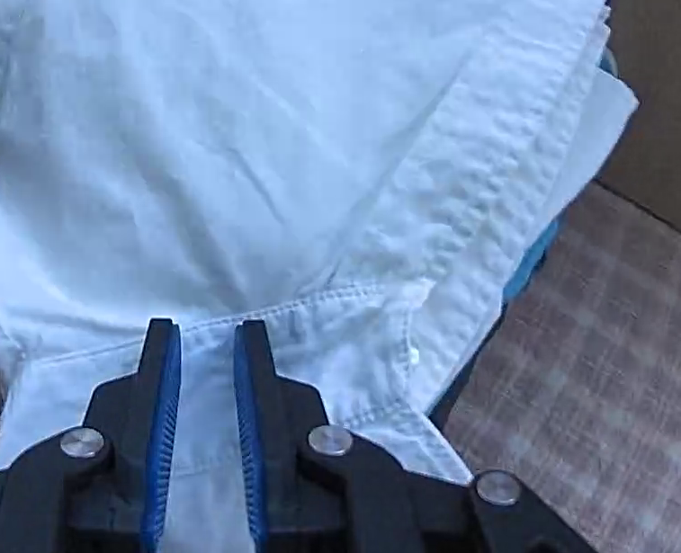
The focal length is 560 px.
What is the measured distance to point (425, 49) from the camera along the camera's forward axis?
0.428 ft

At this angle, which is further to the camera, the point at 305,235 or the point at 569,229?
the point at 569,229

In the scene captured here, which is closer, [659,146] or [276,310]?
[276,310]

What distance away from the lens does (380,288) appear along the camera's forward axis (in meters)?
0.121

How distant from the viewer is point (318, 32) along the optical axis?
0.440 ft

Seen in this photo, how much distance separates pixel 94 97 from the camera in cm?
13.7

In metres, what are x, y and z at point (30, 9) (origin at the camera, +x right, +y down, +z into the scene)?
(-0.099, -0.086, 0.144)

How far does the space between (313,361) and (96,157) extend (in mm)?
80

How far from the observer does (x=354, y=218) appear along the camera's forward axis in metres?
0.123

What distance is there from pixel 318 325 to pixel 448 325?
29mm

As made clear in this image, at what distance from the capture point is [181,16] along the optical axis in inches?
5.42

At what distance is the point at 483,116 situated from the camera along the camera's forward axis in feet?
0.406

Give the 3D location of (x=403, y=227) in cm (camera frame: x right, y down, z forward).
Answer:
(1.4, -1.1, 12.2)

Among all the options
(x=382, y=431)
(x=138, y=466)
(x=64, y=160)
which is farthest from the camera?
(x=64, y=160)

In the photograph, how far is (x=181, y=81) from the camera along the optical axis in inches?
5.29

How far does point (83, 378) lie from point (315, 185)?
7.4 cm

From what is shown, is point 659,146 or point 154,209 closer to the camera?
point 154,209

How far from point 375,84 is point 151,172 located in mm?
61

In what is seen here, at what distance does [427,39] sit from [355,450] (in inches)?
3.97

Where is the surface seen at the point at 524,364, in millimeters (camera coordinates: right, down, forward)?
(95, 46, 268)

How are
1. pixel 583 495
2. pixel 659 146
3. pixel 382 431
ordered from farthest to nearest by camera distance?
pixel 659 146
pixel 583 495
pixel 382 431

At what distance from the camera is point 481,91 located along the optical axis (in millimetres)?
125

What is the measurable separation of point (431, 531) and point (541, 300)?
23.1cm
